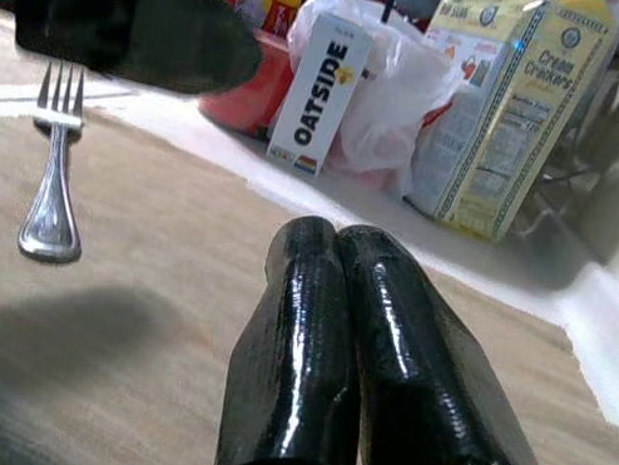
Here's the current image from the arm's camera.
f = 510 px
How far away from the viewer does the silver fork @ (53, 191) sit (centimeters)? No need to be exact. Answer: ~21 cm.
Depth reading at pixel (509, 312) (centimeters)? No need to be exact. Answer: ~29 cm.
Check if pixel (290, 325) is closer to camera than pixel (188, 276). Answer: Yes.
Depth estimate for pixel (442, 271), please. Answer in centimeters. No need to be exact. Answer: ~31 cm.
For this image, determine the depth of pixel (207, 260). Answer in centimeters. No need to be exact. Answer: ~21 cm.
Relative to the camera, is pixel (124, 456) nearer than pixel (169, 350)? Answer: Yes.
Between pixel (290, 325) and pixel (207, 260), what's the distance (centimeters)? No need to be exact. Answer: ~15 cm.
